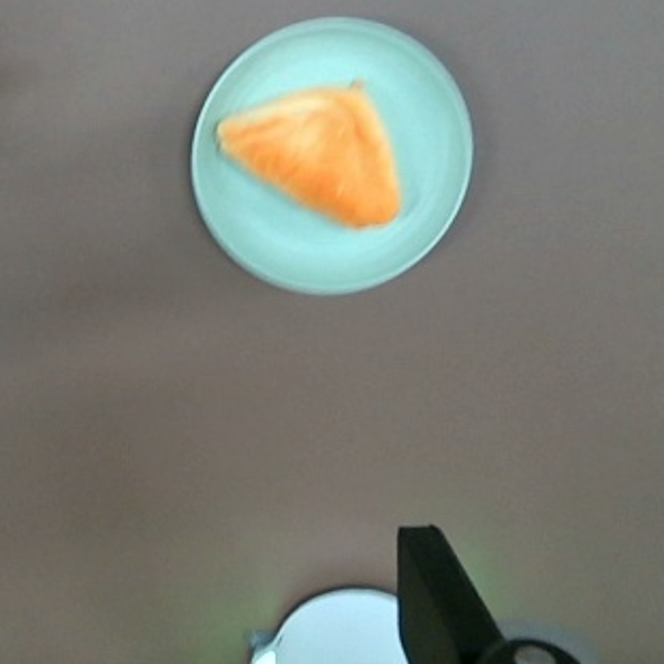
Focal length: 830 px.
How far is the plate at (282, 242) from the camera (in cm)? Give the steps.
Actual size: about 20.0 cm
Edges: (193, 155), (470, 155)
Apparent size = 470 - 193 = 277 px
Distance from the camera = focal length * actual size / apparent size = 830 * 20.0 / 277 = 59.9 cm
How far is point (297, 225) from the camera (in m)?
0.618
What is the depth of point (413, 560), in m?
0.127
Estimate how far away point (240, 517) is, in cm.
71.0
